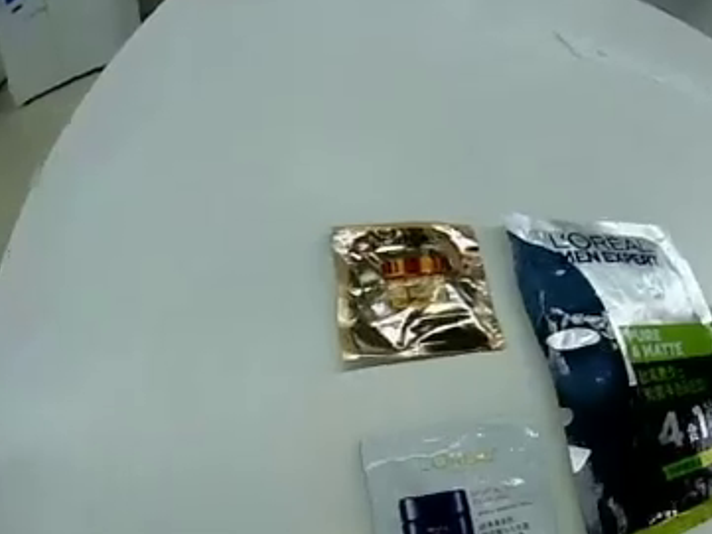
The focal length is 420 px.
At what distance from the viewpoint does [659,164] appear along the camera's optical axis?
243 mm

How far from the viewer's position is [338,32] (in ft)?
1.014

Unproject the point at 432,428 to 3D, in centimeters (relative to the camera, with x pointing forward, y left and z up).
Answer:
(13.3, -2.5, -5.5)

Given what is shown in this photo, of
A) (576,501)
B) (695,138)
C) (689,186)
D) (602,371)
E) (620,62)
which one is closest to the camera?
(576,501)

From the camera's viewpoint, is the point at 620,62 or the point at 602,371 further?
the point at 620,62

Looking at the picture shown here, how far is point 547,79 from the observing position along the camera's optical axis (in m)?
0.290

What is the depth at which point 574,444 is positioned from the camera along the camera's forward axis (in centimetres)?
12.5

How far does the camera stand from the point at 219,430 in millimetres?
133

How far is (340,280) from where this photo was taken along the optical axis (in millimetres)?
166

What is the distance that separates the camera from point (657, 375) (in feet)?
0.455

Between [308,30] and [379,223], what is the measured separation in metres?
0.230

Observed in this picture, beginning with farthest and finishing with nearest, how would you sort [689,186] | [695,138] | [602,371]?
[695,138] > [689,186] > [602,371]

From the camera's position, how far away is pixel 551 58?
321 mm

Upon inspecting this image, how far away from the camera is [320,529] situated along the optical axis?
0.114 m

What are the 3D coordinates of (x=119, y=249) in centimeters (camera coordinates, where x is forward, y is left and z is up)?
(17.9, 11.5, 1.6)

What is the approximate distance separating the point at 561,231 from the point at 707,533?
160mm

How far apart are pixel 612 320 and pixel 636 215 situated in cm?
9.2

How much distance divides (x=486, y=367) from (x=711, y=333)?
13.0 centimetres

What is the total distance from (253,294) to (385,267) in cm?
5.4

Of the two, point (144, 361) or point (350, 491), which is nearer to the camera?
point (350, 491)

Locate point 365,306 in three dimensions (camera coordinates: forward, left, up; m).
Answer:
(0.159, -0.004, -0.015)

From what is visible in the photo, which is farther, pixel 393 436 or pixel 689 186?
pixel 689 186

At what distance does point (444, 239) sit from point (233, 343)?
97 millimetres
